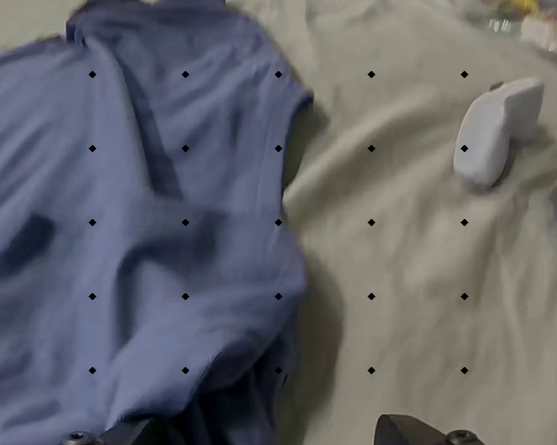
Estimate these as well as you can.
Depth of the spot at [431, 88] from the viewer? 0.294 m
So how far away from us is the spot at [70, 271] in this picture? 0.170 m
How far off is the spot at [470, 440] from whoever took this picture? 0.069 m
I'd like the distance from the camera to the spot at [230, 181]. 0.210 m
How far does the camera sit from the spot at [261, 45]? 0.323 m
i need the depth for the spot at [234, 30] 0.348 m
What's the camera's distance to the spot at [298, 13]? 0.396 m
